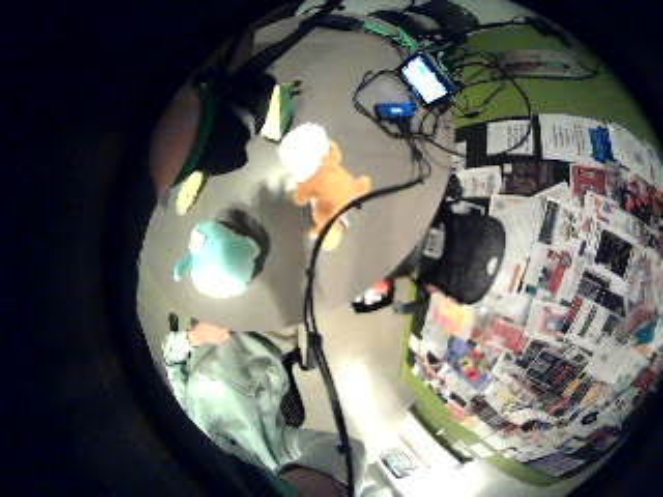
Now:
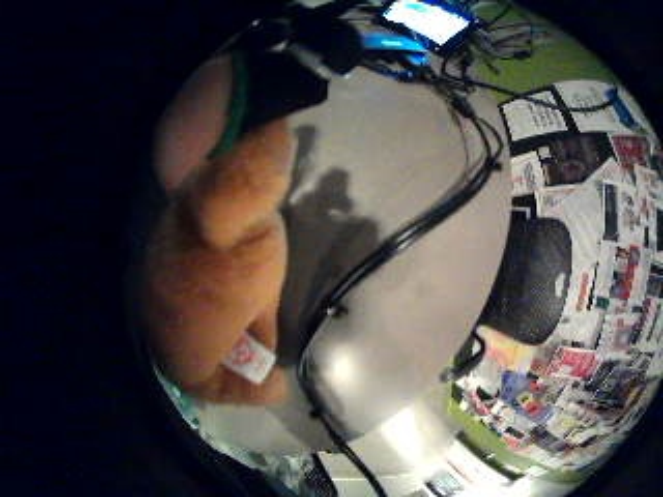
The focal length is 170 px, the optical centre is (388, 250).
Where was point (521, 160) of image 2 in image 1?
[488, 169]
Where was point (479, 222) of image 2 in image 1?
[417, 201]
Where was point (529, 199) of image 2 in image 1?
[484, 201]
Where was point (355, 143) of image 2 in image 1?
[369, 161]
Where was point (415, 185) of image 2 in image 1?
[388, 181]
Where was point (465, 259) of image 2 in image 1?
[405, 216]
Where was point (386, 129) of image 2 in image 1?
[382, 155]
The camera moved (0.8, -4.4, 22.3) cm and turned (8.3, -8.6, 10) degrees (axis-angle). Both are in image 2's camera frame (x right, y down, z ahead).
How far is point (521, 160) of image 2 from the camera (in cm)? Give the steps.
Match in image 1: (488, 169)
Lens distortion: too large to triangulate
Estimated depth ≈ 52.5 cm
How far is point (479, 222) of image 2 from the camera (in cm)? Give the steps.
Match in image 1: (417, 201)
Lens distortion: too large to triangulate
Estimated depth ≈ 17.1 cm
